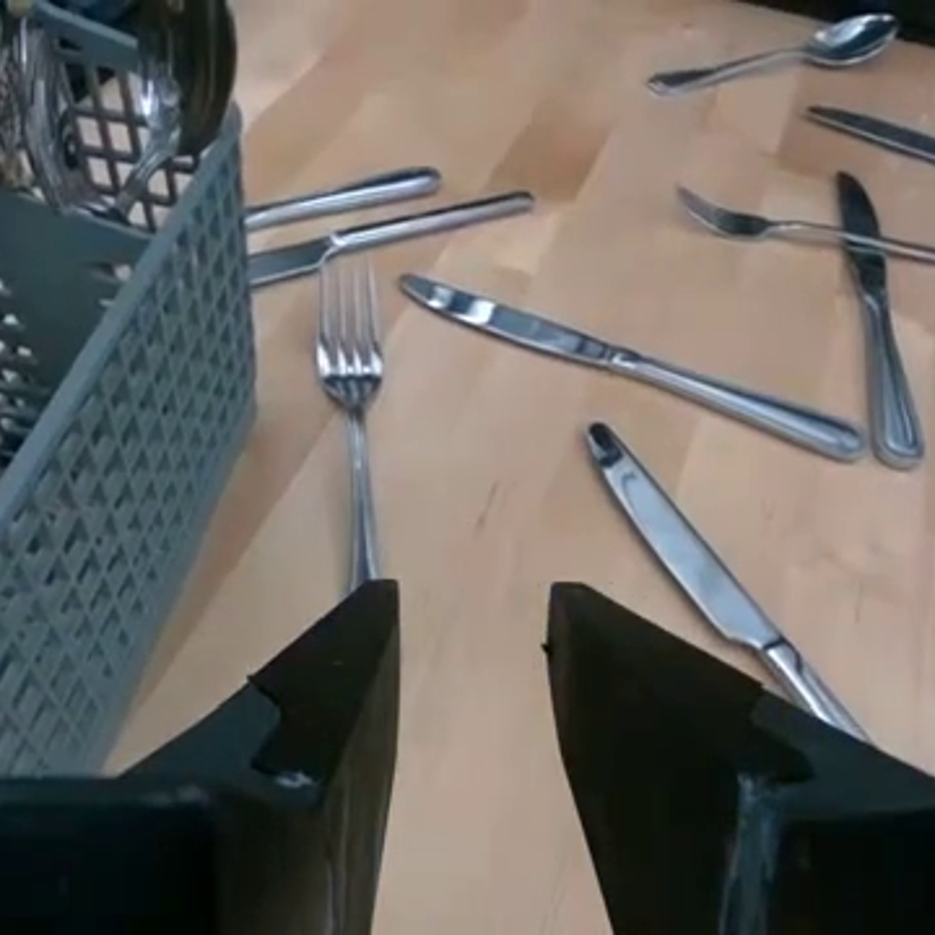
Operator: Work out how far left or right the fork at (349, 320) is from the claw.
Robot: left by 2.1 cm
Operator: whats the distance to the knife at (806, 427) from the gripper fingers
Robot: roughly 30.6 cm
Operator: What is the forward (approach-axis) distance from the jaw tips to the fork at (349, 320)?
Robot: roughly 29.3 cm
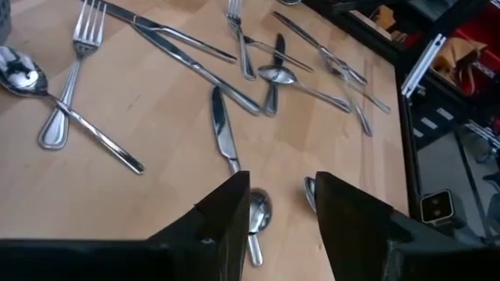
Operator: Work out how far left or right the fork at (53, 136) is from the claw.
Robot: left by 18.1 cm
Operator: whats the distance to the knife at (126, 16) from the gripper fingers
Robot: roughly 37.1 cm
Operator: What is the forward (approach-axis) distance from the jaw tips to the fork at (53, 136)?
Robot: roughly 14.6 cm
